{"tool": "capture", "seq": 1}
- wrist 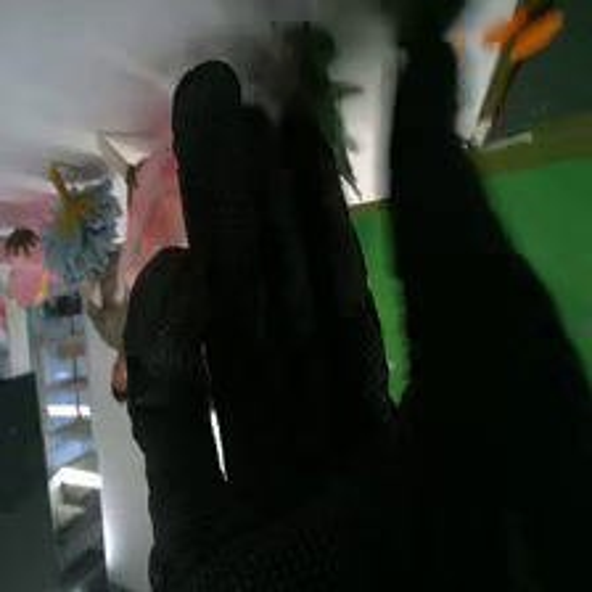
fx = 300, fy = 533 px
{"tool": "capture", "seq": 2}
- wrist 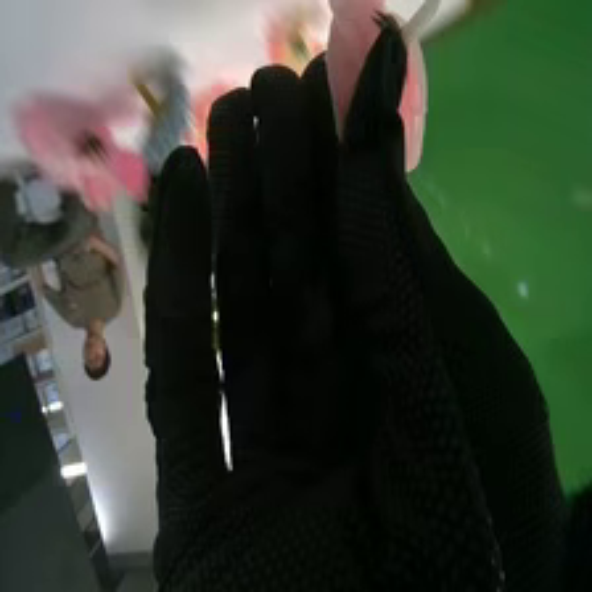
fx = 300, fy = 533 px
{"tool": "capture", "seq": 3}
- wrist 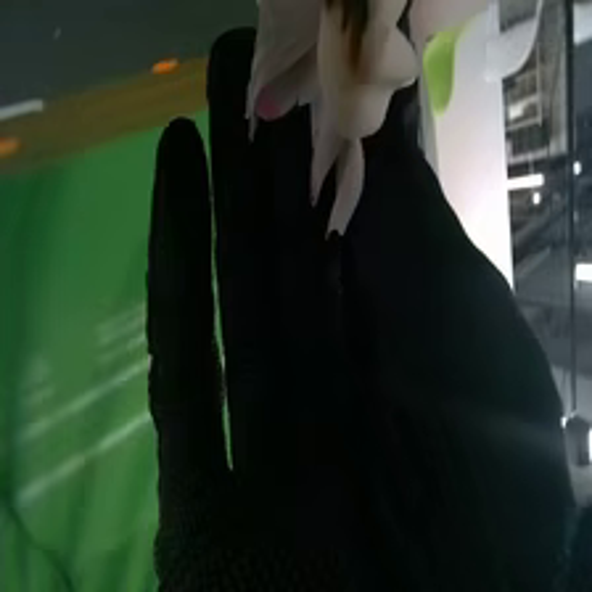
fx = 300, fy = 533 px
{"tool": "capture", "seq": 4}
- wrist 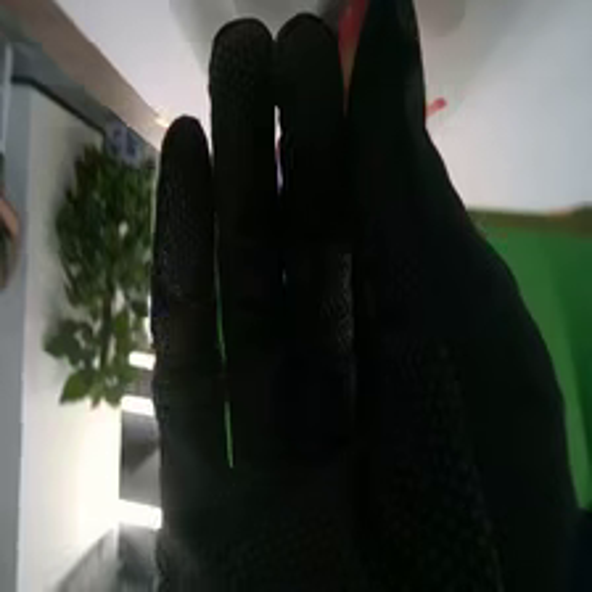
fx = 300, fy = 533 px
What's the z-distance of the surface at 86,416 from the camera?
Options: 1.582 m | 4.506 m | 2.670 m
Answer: 2.670 m
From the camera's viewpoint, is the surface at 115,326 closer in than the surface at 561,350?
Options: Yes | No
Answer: No
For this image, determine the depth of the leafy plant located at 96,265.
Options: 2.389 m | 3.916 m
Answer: 2.389 m
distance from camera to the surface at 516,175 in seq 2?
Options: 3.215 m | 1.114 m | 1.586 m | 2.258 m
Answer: 1.114 m
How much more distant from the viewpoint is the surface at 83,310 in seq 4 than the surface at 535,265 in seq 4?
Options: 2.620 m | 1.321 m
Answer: 1.321 m
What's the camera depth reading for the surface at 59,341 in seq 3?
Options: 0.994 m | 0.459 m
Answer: 0.994 m
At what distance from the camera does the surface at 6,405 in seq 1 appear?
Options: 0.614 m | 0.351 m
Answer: 0.614 m
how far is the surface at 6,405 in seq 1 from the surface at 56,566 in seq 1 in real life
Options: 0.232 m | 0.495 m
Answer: 0.232 m
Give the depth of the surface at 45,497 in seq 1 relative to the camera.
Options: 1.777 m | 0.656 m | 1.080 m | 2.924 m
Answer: 0.656 m
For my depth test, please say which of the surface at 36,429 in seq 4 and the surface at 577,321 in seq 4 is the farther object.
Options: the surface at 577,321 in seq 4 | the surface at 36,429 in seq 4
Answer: the surface at 36,429 in seq 4
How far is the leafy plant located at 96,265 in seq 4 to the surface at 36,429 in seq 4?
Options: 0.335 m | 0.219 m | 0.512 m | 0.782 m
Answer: 0.782 m
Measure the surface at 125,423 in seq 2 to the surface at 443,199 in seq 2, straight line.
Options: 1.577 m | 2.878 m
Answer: 2.878 m
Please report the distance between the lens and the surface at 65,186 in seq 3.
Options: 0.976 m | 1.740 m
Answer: 0.976 m
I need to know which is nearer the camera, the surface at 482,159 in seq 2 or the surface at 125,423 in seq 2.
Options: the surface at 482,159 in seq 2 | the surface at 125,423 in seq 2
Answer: the surface at 482,159 in seq 2
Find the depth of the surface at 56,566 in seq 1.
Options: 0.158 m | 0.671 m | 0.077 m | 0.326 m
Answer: 0.671 m
